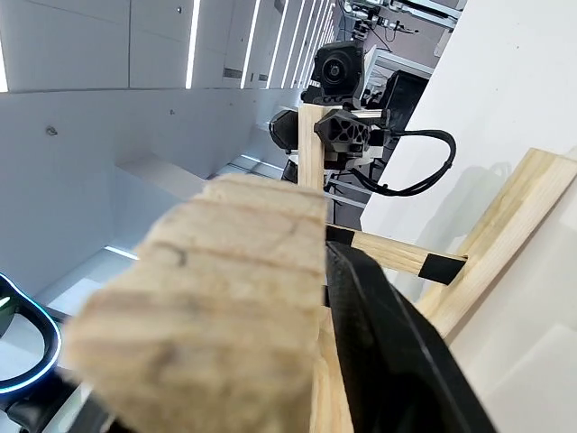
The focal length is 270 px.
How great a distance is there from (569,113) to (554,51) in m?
0.069

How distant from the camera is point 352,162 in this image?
24.7cm

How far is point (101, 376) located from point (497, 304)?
0.217 metres

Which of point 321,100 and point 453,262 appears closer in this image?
point 453,262

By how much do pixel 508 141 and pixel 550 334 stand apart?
18.7 cm

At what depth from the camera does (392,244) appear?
0.222 metres

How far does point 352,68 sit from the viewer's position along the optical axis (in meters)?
0.265

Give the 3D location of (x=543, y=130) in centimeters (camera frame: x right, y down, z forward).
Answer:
(19.9, -8.0, 21.0)

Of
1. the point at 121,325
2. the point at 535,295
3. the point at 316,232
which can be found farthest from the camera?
the point at 535,295

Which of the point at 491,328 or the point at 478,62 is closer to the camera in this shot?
the point at 491,328

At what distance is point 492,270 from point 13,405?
429mm

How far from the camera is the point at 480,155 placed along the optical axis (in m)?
0.281

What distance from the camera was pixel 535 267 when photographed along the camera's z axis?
0.159 metres

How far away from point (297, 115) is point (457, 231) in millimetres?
199

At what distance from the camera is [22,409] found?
251 millimetres

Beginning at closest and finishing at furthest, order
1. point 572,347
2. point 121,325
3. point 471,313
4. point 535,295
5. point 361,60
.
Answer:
point 121,325 → point 572,347 → point 535,295 → point 471,313 → point 361,60

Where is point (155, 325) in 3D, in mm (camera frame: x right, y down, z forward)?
(-27, 19, 57)

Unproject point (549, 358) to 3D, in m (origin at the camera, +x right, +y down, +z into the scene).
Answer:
(0.127, 0.059, 0.130)

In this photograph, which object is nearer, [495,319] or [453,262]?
[495,319]

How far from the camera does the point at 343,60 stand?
0.862 ft

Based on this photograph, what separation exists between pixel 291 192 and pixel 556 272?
0.151 metres

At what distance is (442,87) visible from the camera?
428 mm

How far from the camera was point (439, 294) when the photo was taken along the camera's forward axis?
23.0 centimetres
